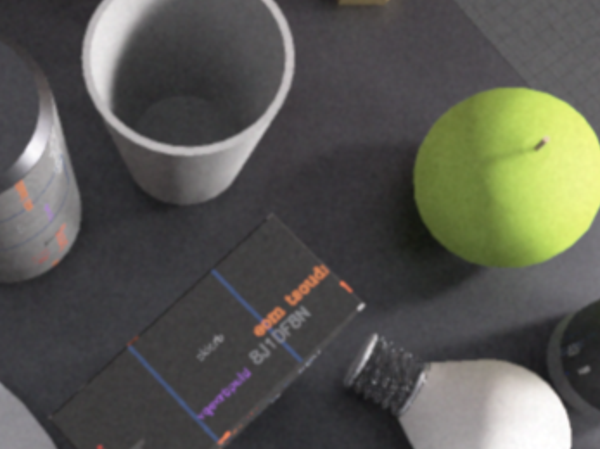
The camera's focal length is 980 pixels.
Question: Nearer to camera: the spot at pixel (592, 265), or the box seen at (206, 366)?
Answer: box seen at (206, 366)

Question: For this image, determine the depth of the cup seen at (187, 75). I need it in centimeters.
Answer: 44.7

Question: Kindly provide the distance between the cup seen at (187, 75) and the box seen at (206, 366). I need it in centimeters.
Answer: 21.7

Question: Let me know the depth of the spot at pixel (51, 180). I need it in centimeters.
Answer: 35.3

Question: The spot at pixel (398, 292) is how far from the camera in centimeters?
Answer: 45.3

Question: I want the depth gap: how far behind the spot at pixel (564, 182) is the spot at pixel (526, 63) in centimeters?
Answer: 98.9

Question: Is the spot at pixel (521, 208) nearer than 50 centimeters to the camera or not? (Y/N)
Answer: Y.

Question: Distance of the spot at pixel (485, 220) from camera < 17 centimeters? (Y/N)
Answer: N.

